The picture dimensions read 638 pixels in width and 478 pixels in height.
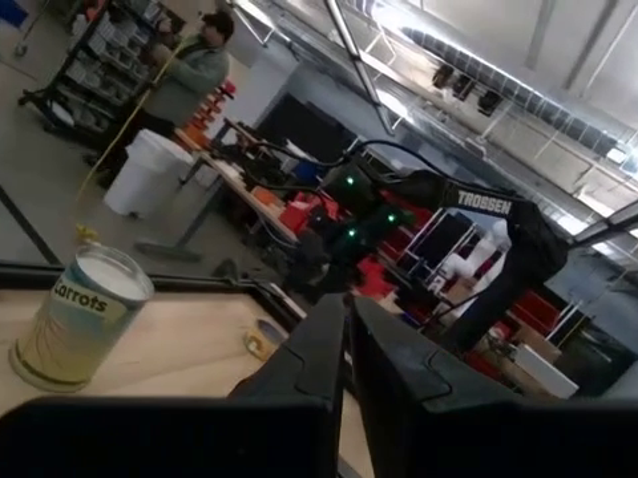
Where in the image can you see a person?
[194,65]

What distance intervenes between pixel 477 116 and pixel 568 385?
116.15 inches

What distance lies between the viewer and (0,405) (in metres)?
0.29

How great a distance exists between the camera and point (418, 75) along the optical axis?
15.301ft

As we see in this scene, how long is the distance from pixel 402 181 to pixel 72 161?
367.4cm

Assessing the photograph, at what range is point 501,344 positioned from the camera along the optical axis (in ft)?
7.80

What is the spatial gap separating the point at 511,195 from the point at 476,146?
14.037ft

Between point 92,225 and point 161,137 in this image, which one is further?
point 161,137

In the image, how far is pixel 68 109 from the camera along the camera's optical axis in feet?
12.44

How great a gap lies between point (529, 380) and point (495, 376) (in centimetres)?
16.8

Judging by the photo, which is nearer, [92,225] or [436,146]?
[92,225]

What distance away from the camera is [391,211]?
2.115 ft

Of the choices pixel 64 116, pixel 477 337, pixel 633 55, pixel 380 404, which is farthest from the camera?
pixel 64 116

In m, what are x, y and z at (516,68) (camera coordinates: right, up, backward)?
(1.645, 1.424, -3.601)

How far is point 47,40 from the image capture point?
487.1cm

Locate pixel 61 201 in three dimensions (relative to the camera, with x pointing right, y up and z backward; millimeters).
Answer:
(-1711, 252, -2821)

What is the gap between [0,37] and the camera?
467.4cm

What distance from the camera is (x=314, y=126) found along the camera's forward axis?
516.6 centimetres
